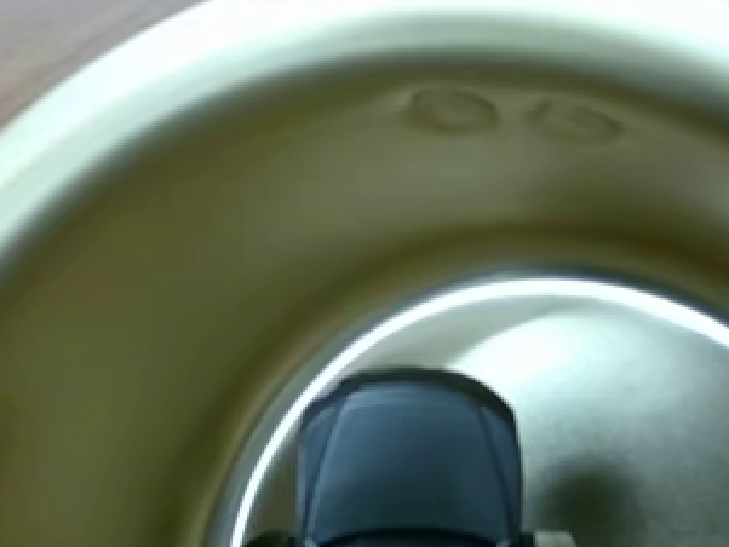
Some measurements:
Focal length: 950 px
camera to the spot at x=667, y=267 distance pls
approx. 128 mm

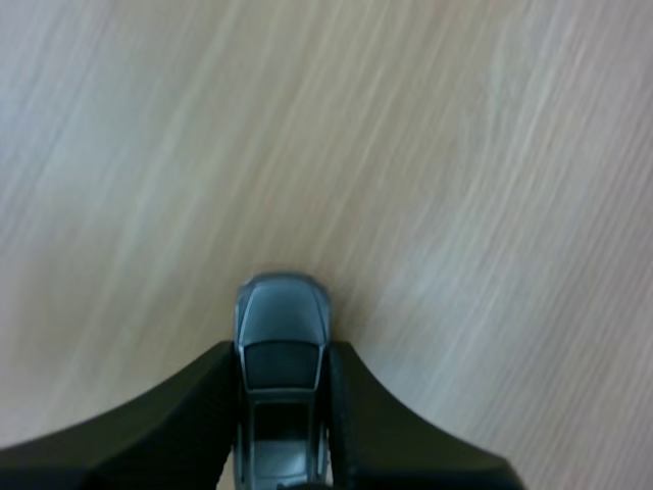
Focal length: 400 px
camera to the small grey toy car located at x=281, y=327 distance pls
approx. 106 mm

